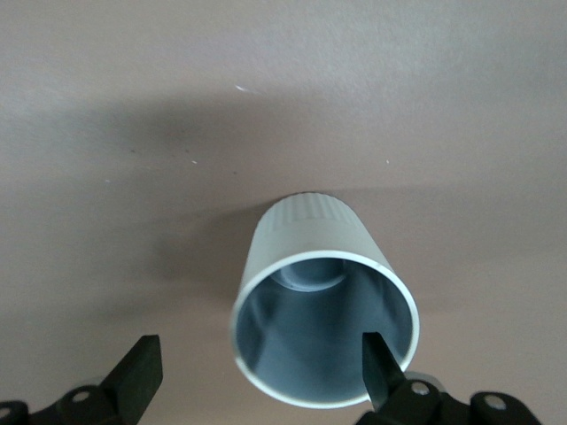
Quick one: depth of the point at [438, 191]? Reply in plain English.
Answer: In this image, the depth of the point at [438, 191] is roughly 8.9 in.
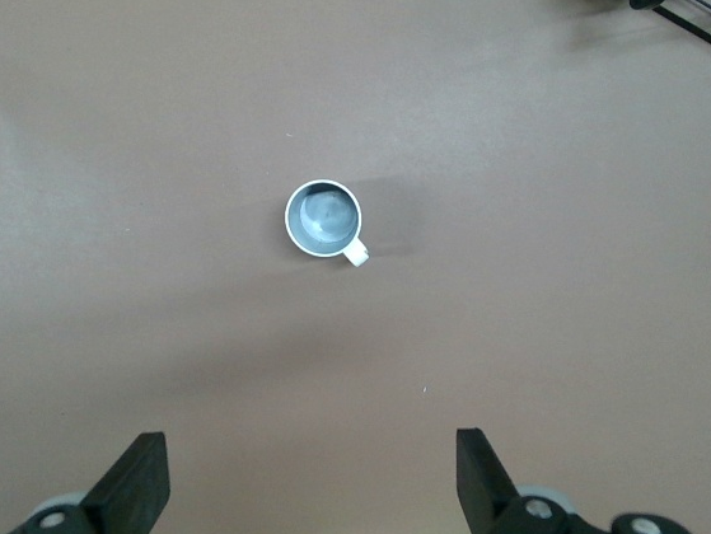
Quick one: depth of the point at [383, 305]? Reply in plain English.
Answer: In this image, the depth of the point at [383, 305] is roughly 25.4 in.
